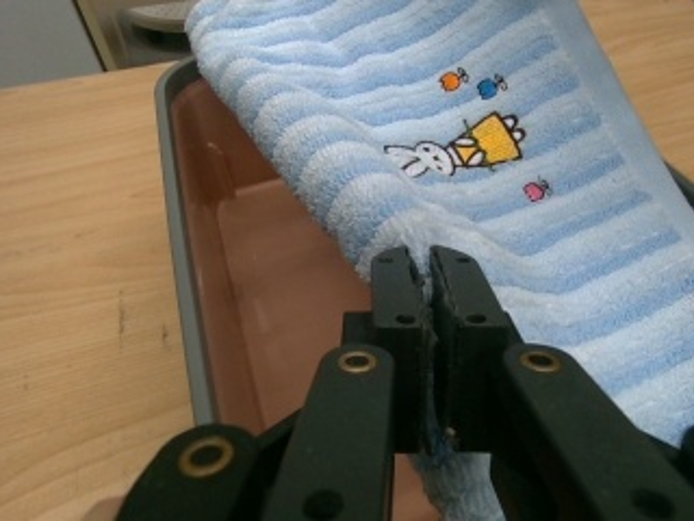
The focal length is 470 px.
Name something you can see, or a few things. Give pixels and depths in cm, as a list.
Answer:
- small embroidered rabbit (430,159): 18.5 cm

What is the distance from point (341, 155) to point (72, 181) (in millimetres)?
264

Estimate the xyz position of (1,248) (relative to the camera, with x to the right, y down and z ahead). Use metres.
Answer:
(-0.205, -0.007, 0.289)

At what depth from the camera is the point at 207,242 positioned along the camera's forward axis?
8.67 inches

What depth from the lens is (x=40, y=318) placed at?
0.25 meters

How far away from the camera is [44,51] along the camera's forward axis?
1179 millimetres

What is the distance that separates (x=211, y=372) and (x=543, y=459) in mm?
99

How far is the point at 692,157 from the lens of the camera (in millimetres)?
335

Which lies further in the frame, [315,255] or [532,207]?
[315,255]

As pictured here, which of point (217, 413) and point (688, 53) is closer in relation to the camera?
point (217, 413)

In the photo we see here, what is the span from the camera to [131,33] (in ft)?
5.85

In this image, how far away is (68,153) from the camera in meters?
0.35

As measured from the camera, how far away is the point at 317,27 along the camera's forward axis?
0.21m

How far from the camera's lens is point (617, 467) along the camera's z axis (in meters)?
0.05

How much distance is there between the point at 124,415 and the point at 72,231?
5.41 inches

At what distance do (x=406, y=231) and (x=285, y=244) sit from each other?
0.544 feet

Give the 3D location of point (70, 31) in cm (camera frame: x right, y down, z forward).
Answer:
(-67.0, -55.6, 117.2)

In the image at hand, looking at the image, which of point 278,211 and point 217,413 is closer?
point 217,413
